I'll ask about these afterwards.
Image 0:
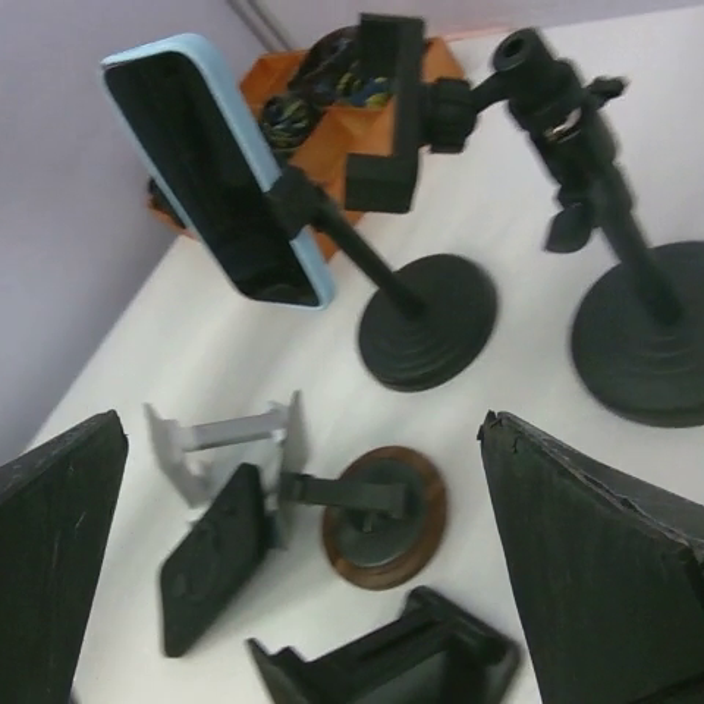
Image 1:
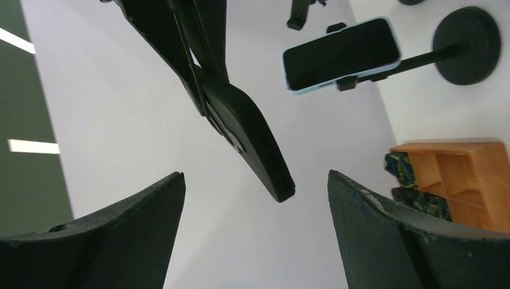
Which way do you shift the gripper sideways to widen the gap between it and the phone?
left
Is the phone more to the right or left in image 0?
left
